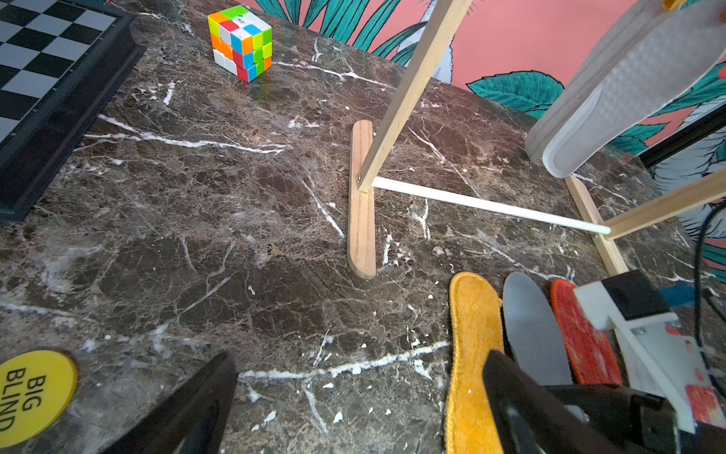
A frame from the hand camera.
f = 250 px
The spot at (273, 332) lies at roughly 22.6 centimetres from the camera.
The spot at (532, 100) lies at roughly 59.3 centimetres from the camera.
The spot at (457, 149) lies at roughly 43.3 centimetres from the camera.
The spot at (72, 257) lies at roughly 20.7 centimetres from the camera.
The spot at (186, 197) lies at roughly 25.9 centimetres from the camera.
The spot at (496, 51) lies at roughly 51.5 centimetres from the camera.
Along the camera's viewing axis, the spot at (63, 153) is 23.8 centimetres out.
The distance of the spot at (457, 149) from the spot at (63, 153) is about 49.1 centimetres.
